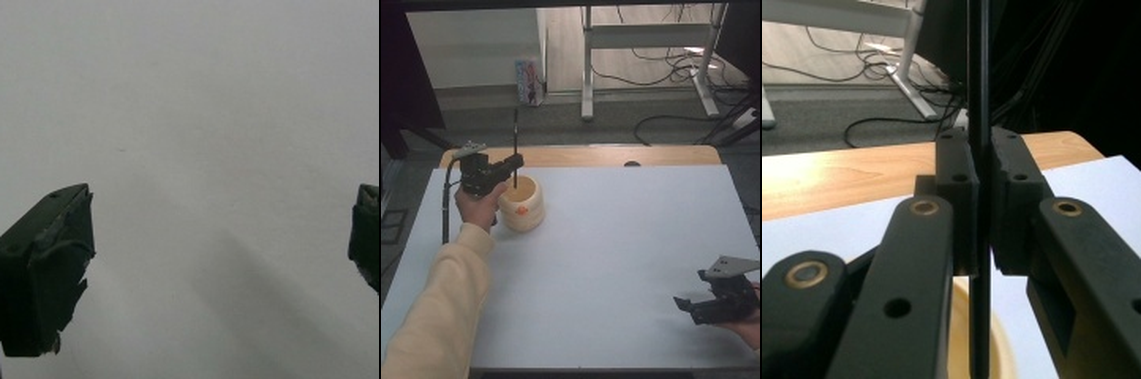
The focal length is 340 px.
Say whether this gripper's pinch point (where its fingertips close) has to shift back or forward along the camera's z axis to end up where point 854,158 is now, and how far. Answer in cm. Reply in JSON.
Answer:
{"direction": "forward", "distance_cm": 27.7}

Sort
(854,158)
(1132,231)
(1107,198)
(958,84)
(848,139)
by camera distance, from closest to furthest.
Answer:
(854,158)
(1132,231)
(1107,198)
(848,139)
(958,84)

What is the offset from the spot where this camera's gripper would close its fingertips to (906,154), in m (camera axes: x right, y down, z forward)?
(-0.062, -0.039, 0.316)

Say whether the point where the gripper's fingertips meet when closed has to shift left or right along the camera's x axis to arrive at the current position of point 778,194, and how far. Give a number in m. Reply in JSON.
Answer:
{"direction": "left", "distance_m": 0.163}

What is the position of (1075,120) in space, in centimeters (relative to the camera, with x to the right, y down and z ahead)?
(55.7, -30.9, 153.0)

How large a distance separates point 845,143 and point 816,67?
2.137 ft

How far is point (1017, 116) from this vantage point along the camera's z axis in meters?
1.587

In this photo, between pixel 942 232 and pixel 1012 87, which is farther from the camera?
pixel 1012 87

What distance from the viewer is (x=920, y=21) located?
5.842 feet

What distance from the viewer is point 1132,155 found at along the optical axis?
1.282 metres

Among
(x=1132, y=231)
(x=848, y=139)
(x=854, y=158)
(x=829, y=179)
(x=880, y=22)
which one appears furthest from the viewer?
(x=880, y=22)

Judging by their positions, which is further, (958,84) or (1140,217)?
(958,84)

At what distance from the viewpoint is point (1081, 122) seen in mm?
1502

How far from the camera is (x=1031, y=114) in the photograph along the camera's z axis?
5.217 feet

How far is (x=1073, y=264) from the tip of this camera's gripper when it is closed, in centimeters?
5.4

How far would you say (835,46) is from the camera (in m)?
2.071

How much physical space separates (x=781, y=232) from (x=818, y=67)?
1804 mm

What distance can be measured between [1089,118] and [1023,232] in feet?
5.008

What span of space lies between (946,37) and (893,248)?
2122mm

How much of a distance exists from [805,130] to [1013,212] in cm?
148.2

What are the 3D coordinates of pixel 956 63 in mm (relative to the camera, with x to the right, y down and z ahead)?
(33, -739, 2015)

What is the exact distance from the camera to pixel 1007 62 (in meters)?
1.744

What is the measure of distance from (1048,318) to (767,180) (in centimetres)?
31.5

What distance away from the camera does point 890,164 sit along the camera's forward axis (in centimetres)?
39.8

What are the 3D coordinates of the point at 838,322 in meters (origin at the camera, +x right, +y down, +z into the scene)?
(-0.019, 0.022, 0.058)

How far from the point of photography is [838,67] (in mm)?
1903

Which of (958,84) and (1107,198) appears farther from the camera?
(958,84)
